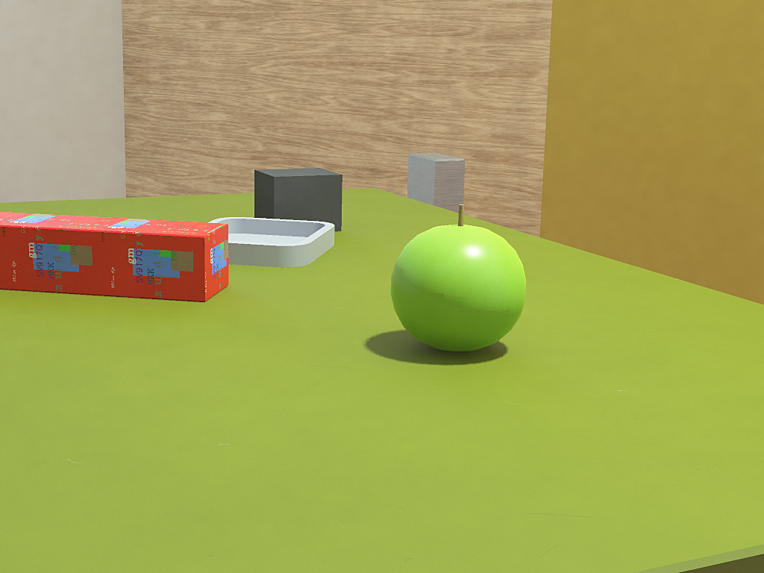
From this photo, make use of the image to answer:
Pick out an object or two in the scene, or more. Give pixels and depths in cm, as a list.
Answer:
- block (299, 195): 87.4 cm

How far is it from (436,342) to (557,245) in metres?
0.33

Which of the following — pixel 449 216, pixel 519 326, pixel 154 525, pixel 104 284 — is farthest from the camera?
pixel 449 216

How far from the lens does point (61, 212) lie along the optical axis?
0.95m

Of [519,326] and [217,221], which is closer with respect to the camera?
[519,326]

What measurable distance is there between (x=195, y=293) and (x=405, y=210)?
15.01 inches

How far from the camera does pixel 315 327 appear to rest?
60.7 cm

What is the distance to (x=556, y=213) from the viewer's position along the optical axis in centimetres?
122.2

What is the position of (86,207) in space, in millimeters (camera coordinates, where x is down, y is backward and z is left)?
(-65, -977, 246)

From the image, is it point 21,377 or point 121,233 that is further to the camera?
point 121,233

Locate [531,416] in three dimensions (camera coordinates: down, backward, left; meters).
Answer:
(0.052, -0.474, -0.060)

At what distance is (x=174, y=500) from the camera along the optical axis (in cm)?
38.2

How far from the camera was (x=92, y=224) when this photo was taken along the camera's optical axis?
673 millimetres

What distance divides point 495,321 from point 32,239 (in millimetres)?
280

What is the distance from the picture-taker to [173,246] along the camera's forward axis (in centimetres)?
65.0

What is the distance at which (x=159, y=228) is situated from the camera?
666 millimetres

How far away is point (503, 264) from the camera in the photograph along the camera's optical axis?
544 mm

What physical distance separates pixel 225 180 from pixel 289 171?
9.564 ft
